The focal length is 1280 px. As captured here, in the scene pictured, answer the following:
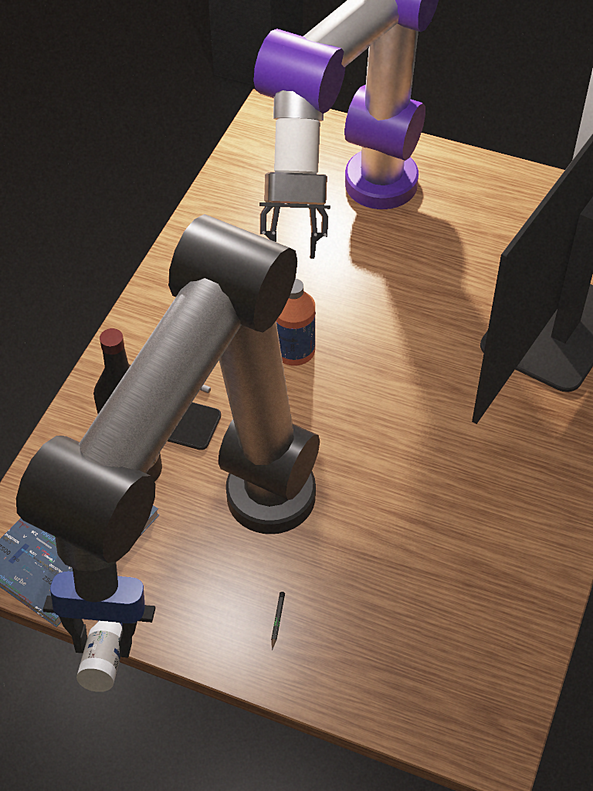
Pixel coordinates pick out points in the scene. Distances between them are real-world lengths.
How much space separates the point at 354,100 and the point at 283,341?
0.44 metres

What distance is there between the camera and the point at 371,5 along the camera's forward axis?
74.31 inches

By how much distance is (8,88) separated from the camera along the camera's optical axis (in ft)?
12.46

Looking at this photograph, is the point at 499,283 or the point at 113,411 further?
the point at 499,283

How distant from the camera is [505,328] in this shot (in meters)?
1.72

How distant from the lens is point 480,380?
175.9cm

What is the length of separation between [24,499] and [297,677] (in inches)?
21.52

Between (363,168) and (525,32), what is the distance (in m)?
1.99

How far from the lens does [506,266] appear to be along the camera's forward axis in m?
1.57

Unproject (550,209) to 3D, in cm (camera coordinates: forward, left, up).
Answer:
(164.4, -32.7, 23.9)

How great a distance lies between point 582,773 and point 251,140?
54.77 inches

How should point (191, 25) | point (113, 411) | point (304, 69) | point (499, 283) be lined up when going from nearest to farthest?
point (113, 411)
point (499, 283)
point (304, 69)
point (191, 25)

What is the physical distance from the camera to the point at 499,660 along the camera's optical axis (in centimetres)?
169.4

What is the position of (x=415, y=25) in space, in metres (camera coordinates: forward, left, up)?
(1.916, -0.179, 0.554)

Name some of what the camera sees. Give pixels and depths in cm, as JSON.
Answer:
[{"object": "bottle", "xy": [297, 327], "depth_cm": 192.1}]

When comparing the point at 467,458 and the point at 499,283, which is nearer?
the point at 499,283

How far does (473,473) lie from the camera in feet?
6.14

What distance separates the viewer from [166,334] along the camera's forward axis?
133.5 centimetres
